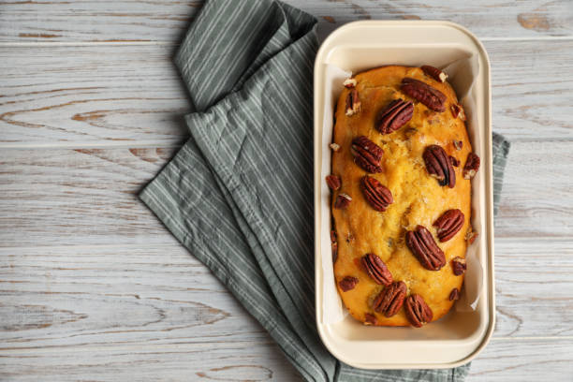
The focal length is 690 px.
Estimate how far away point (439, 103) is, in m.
0.508
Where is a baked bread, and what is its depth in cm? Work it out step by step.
Location: (400, 195)
Endpoints: (400, 67), (400, 324)
Span in pixels = 324 - 67 = 257 px
Actual span ≈ 18.9 cm
Distance = focal length * actual span / span in pixels = 690 * 18.9 / 257 = 50.7 cm
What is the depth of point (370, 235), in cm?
50.6
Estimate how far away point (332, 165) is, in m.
0.527
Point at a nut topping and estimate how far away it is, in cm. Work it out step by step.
Location: (425, 248)
Endpoints: (412, 231), (440, 268)
Span in pixels = sqrt((440 - 412)^2 + (268 - 231)^2) = 46 px
Actual span ≈ 3.3 cm
Distance = focal length * actual span / span in pixels = 690 * 3.3 / 46 = 49.5 cm
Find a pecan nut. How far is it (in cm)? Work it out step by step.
Location: (424, 94)
Endpoints: (402, 80), (445, 106)
Span in pixels = sqrt((445 - 402)^2 + (106 - 80)^2) = 50 px
Actual span ≈ 3.7 cm
Distance = focal length * actual span / span in pixels = 690 * 3.7 / 50 = 51.1 cm
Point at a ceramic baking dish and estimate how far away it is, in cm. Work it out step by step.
Location: (457, 324)
Endpoints: (401, 21), (415, 366)
Span in pixels = sqrt((415 - 401)^2 + (366 - 21)^2) = 345 px
Actual span ≈ 26.0 cm
Distance = focal length * actual span / span in pixels = 690 * 26.0 / 345 = 52.0 cm
